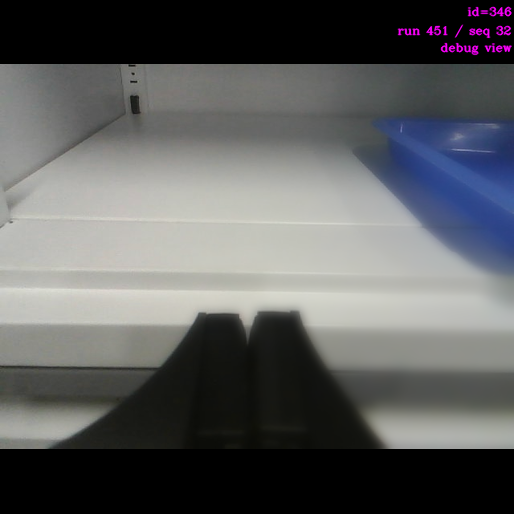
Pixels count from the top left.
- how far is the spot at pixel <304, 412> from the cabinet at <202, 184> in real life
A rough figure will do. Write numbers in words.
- twenty-four centimetres
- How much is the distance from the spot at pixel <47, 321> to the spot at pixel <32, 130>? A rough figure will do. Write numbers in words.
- twenty centimetres
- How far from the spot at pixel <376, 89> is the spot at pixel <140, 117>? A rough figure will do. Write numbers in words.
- thirty-two centimetres
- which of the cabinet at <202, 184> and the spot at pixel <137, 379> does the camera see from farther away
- the cabinet at <202, 184>
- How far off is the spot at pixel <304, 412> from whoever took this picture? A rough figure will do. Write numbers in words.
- seven centimetres
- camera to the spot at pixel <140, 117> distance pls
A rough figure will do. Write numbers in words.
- fifty-two centimetres
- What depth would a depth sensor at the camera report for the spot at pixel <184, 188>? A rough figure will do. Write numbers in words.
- twenty-nine centimetres
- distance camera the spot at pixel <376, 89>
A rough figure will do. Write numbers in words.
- fifty-four centimetres
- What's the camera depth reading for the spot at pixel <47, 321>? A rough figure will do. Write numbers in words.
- sixteen centimetres
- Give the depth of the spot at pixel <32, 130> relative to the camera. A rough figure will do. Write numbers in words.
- thirty centimetres
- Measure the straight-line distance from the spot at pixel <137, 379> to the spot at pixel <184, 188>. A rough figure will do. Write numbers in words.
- fifteen centimetres
